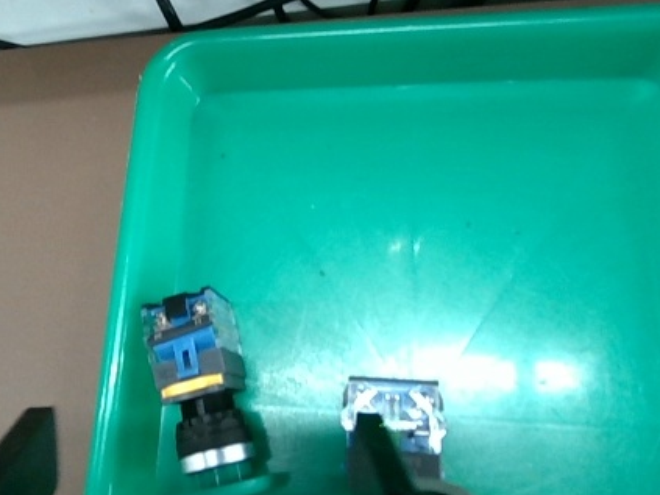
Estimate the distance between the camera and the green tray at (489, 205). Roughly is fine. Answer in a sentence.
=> In this image, the depth of the green tray at (489, 205) is roughly 261 mm.
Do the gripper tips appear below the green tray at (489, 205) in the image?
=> Yes.
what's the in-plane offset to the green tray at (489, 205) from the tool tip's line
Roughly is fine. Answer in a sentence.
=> Before approaching the green tray at (489, 205), the arm must first move 116 mm right and 52 mm up.
